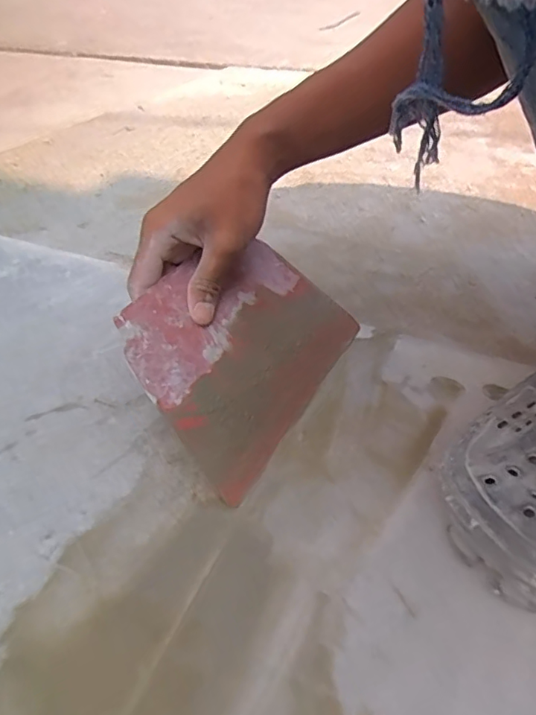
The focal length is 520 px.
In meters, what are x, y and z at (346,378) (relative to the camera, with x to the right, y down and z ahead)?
(0.065, 0.018, 0.431)

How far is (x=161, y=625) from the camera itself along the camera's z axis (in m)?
0.293

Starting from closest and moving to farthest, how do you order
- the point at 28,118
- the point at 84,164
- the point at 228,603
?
the point at 228,603
the point at 84,164
the point at 28,118

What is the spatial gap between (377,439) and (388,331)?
0.422ft

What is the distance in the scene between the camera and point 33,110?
1.225 metres

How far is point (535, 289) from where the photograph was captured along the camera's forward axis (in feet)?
1.730

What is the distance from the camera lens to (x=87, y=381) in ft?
1.457

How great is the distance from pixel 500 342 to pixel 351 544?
9.72 inches

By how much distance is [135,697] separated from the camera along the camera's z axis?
26.6cm

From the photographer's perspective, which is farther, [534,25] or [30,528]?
[30,528]

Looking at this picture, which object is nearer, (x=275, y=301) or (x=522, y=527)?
(x=522, y=527)

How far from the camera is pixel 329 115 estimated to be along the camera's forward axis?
1.202ft

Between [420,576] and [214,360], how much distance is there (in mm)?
197

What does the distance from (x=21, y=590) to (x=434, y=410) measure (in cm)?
30.8

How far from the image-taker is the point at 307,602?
30.0 centimetres

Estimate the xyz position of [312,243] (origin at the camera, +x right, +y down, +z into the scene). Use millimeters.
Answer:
(52, -134, 616)

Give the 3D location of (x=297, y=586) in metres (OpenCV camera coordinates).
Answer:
(0.017, 0.136, 0.307)

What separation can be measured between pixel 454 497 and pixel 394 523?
0.046m

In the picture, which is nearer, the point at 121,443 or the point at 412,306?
the point at 121,443

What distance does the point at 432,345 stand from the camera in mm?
463

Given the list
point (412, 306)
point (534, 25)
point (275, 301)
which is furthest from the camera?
point (412, 306)

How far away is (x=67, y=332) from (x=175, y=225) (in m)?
0.196

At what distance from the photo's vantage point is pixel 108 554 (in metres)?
0.327
